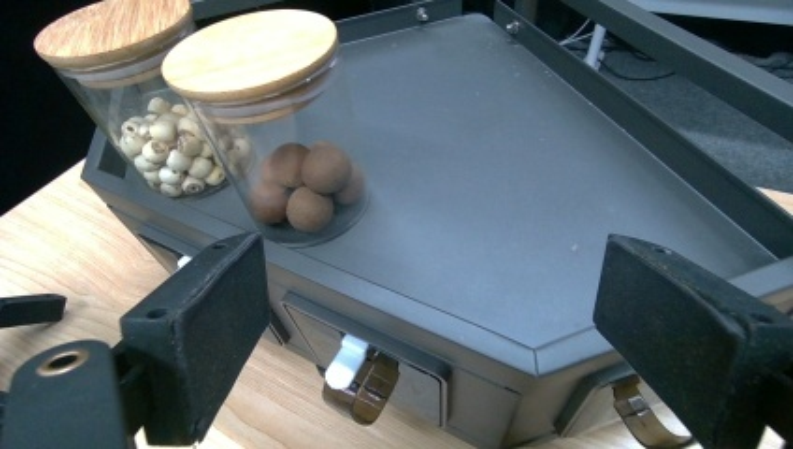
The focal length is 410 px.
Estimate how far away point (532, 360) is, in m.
0.133
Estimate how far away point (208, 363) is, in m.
0.069
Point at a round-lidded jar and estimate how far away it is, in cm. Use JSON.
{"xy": [255, 72], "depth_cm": 14.1}
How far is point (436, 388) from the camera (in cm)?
16.9
